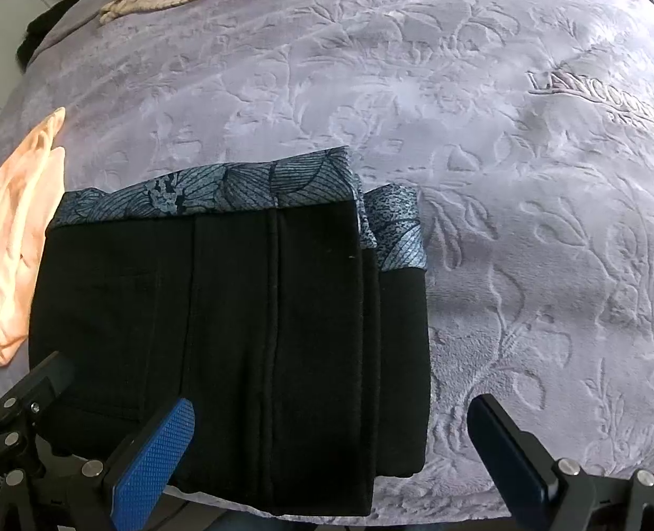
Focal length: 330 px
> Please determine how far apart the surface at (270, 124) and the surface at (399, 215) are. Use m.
About 0.143 m.
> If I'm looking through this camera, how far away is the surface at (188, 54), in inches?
Roughly 11.7 in from the viewpoint.
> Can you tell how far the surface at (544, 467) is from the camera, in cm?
Depth: 5.6 cm.
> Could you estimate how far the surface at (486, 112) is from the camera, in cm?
That's 22.7 cm.
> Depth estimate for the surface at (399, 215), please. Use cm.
18.4 cm.
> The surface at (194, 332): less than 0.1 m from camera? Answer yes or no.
no
